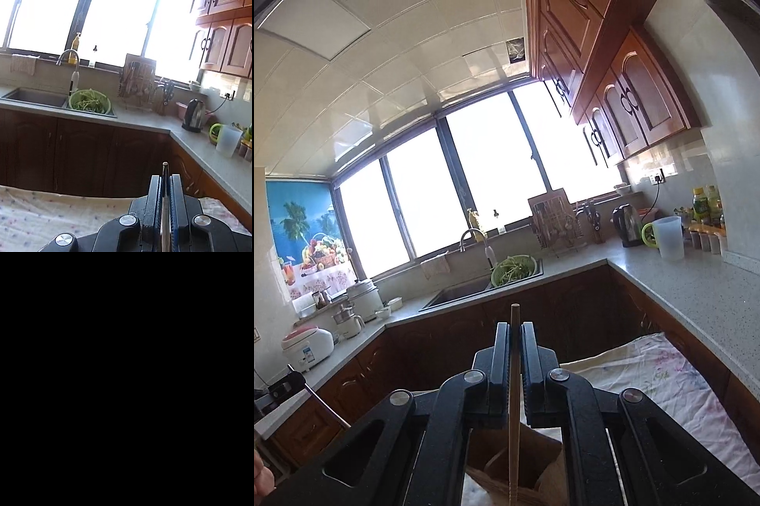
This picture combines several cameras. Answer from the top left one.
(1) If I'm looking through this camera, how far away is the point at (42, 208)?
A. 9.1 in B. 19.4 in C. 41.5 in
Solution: B.
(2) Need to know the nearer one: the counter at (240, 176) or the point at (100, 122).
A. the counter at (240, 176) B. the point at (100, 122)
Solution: A.
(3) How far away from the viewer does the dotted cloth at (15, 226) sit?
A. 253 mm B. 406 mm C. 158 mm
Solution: B.
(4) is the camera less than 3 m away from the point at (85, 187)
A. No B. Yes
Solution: B.
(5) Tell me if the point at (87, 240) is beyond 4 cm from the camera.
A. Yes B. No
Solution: A.
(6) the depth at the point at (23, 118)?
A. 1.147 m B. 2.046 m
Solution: A.
